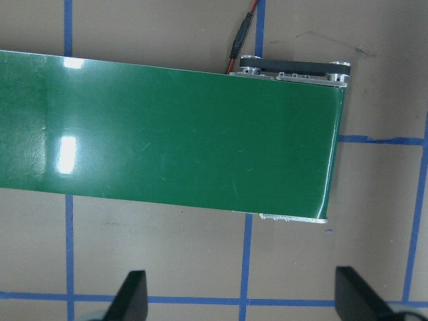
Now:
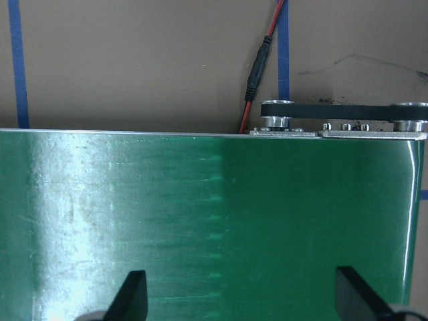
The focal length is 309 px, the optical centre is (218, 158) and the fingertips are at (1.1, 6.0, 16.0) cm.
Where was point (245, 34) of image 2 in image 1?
[233, 10]
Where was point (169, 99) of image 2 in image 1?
[175, 52]
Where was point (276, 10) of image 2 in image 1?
out of view
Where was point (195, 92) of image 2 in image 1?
[194, 49]
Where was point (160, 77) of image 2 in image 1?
[170, 35]
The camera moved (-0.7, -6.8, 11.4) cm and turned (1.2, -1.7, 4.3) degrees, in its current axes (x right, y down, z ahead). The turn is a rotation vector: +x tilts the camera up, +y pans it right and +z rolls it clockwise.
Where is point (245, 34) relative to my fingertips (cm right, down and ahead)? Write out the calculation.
Match in image 1: (233, 10)
Lens distortion: small
Without the rotation = (233, 10) rotated by (-1.2, 1.7, -4.3) degrees = (231, 17)
Shift in y = 17 - 34 = -17 px
Pixels from centre = 17 - 158 = -141 px
Depth = (focal length * move down - pixels from centre * move ahead) / shift = (309 * (-6.8) - (-141) * 11.4) / (-17) = (-2101.2 - (-1607.4)) / (-17) = -493.8 / (-17) = 29.0 cm
Right of the camera = (x - centre x) * depth / focal length = (245 - 218) * 29.0 / 309 = 2.5 cm
Down from the camera = (y - centre y) * depth / focal length = (34 - 158) * 29.0 / 309 = -11.6 cm
Offset = (right, down, depth) - fingertips = (2.5, -11.6, 29.0) - (1.1, 6.0, 16.0) = (1.4, -17.6, 13.0) cm
Between the fingers? no
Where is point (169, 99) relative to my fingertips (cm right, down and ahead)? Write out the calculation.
Match in image 1: (175, 52)
Lens distortion: small
Without the rotation = (175, 52) rotated by (-1.2, 1.7, -4.3) degrees = (177, 63)
Shift in y = 63 - 99 = -36 px
Pixels from centre = 63 - 158 = -95 px
Depth = (focal length * move down - pixels from centre * move ahead) / shift = (309 * (-6.8) - (-95) * 11.4) / (-36) = (-2101.2 - (-1083)) / (-36) = -1018.2 / (-36) = 28.3 cm
Right of the camera = (x - centre x) * depth / focal length = (169 - 218) * 28.3 / 309 = -4.5 cm
Down from the camera = (y - centre y) * depth / focal length = (99 - 158) * 28.3 / 309 = -5.4 cm
Offset = (right, down, depth) - fingertips = (-4.5, -5.4, 28.3) - (1.1, 6.0, 16.0) = (-5.6, -11.4, 12.3) cm
Between the fingers? no
